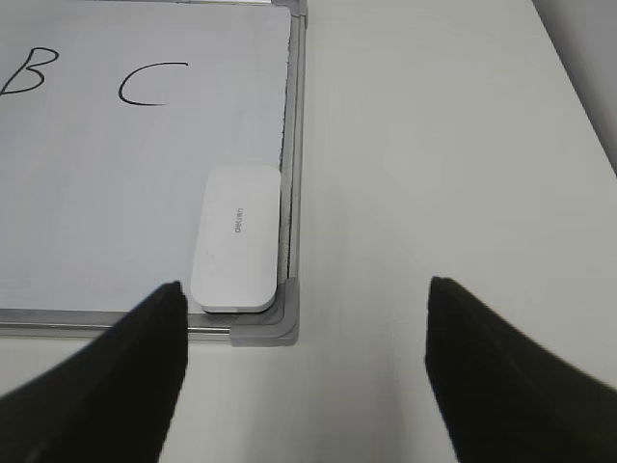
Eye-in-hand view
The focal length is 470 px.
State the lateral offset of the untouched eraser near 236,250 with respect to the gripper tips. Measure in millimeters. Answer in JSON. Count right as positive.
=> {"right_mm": -47}
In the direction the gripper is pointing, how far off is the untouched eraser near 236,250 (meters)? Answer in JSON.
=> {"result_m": 0.203}
